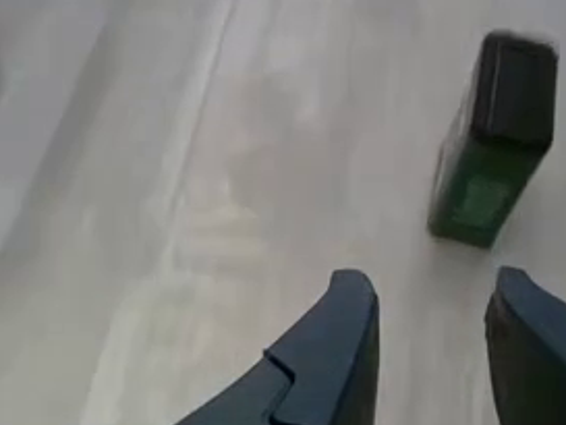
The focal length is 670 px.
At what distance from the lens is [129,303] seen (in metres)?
0.30

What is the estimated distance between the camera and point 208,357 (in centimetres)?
28.8

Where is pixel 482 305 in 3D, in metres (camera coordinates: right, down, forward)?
(0.091, 0.043, 0.301)

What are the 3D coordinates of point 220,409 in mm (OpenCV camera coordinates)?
(-6, 19, 66)

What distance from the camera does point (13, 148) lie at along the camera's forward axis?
317mm

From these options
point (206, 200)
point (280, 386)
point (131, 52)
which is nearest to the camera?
point (280, 386)

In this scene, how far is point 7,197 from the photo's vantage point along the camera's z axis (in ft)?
1.04

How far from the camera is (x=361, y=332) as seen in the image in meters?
0.08

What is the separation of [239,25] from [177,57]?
41 millimetres

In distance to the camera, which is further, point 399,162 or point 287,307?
point 399,162

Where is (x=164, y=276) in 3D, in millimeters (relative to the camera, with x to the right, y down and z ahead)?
(-51, 28, 306)

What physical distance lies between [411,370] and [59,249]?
0.537ft

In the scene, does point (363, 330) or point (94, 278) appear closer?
point (363, 330)

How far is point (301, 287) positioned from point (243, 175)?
6.5cm

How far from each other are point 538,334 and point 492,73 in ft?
0.66

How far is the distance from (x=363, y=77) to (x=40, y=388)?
0.718 ft

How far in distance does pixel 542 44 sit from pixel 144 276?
198 mm

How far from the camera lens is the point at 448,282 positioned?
0.31m

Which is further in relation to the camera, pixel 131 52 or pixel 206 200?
pixel 131 52

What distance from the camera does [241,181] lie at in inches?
13.06

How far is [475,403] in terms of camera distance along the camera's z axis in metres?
0.28

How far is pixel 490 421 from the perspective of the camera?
0.28 meters

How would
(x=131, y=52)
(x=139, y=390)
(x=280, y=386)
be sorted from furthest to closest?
(x=131, y=52), (x=139, y=390), (x=280, y=386)
